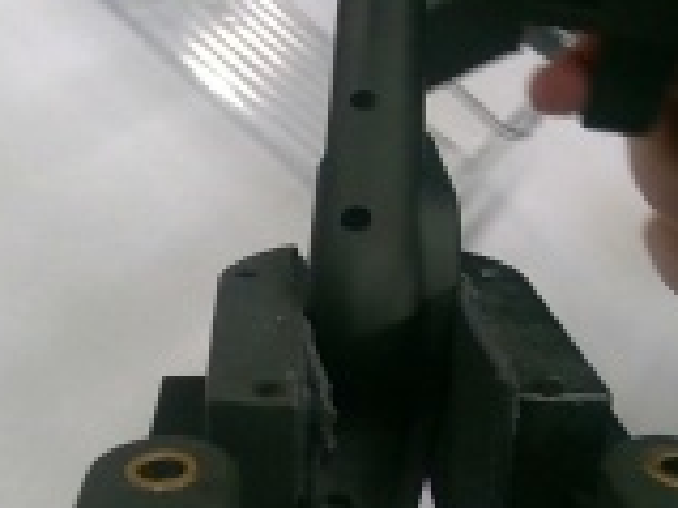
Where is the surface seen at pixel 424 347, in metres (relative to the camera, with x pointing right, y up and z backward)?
(0.008, -0.009, -0.091)

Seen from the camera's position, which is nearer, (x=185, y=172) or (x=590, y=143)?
(x=185, y=172)

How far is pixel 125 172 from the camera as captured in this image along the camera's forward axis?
0.318m

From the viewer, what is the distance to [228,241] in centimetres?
32.6

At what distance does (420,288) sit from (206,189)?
0.252 m

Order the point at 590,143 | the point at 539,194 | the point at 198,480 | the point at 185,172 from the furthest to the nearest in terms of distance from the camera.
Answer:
the point at 590,143 > the point at 539,194 > the point at 185,172 > the point at 198,480

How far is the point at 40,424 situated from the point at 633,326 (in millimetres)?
285

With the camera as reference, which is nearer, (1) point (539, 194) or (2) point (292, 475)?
(2) point (292, 475)

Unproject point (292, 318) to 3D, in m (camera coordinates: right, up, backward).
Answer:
(-0.004, -0.006, -0.085)

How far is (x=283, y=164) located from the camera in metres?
0.365

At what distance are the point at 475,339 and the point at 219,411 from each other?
0.082ft

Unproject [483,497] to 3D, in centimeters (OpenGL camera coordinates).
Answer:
(1.2, -2.1, -7.8)

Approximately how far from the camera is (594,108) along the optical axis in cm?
22.1

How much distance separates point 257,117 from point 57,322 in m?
0.138

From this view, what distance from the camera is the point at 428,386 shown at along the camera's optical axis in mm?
93

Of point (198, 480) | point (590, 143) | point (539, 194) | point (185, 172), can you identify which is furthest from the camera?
point (590, 143)

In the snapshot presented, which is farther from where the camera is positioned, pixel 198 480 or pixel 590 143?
pixel 590 143

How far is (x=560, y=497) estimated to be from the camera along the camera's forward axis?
0.246ft

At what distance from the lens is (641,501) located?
67mm

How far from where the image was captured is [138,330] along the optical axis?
0.923 feet

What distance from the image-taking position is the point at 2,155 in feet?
0.963

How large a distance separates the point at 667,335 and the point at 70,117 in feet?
0.946

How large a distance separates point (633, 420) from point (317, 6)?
0.763 feet
